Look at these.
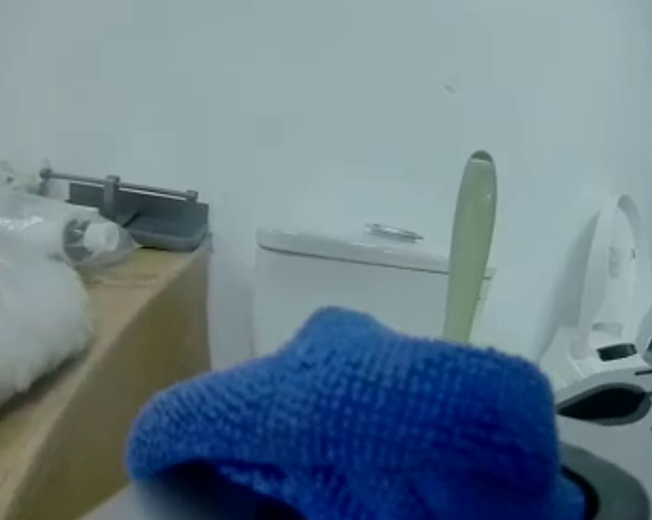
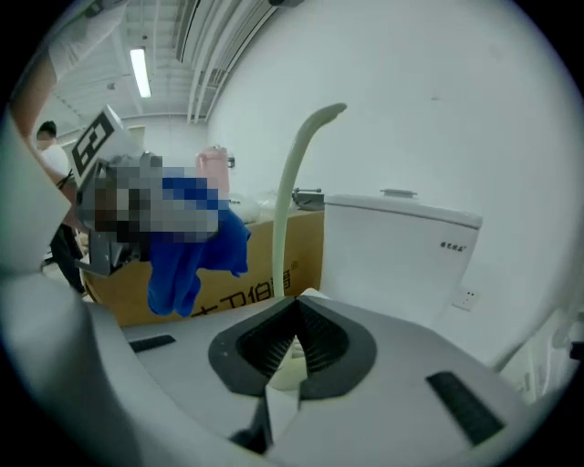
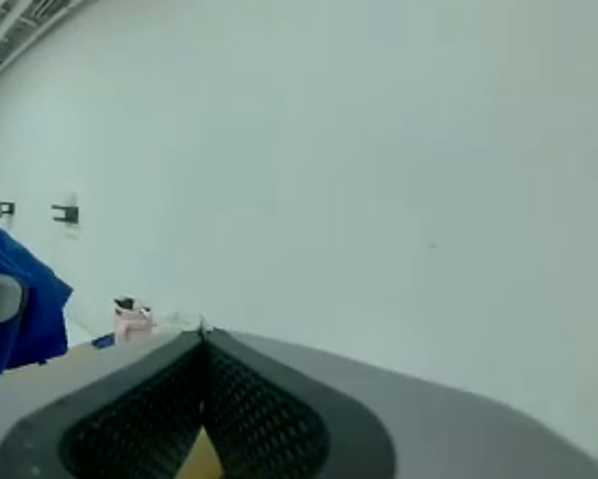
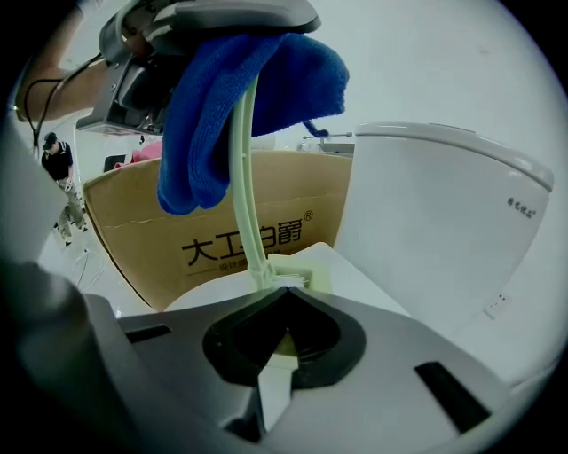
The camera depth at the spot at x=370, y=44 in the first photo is 484 millimeters.
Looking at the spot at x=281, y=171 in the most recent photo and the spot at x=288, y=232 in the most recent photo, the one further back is the spot at x=288, y=232 in the most recent photo.
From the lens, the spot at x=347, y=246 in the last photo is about 326 millimeters away.
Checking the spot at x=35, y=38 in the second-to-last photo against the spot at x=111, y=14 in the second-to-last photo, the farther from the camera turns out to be the spot at x=35, y=38 in the second-to-last photo.
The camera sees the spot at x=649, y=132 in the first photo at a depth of 594 millimeters.
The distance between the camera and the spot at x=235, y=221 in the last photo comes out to 317 millimeters.
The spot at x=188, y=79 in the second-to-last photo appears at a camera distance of 1159 millimeters.
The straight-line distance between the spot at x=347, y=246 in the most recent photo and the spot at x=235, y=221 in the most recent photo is 291 millimeters.
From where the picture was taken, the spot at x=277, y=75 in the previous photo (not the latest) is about 1009 millimeters away.
